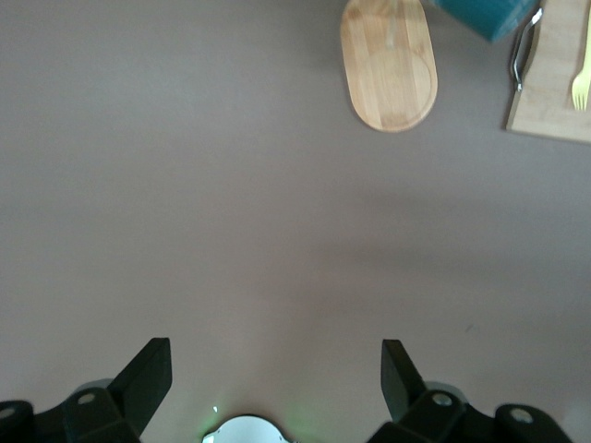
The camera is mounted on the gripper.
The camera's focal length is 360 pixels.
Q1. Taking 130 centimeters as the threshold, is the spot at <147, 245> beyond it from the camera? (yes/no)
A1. no

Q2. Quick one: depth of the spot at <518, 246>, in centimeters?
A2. 63.1

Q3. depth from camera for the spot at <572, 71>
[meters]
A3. 0.547

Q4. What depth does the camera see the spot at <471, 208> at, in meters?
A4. 0.616

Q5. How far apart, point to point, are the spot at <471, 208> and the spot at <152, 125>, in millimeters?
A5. 558

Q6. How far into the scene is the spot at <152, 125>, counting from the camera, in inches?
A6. 23.2

